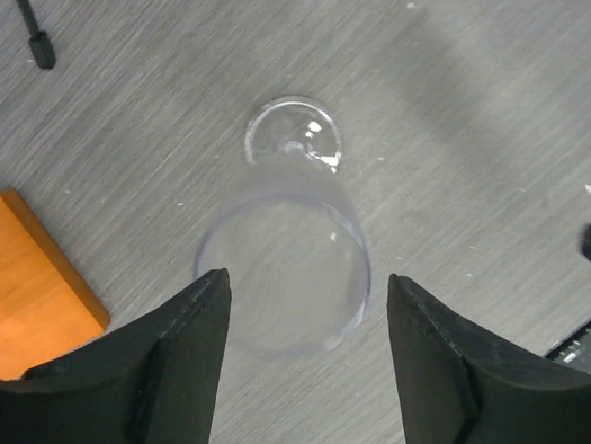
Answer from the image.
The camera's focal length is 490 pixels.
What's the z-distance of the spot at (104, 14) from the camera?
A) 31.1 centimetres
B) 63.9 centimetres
A
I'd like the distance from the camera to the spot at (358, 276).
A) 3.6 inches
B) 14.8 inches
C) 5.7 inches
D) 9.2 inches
B
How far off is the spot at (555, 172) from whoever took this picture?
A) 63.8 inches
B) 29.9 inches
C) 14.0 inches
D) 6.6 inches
C
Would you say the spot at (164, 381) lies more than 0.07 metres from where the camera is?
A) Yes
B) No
A
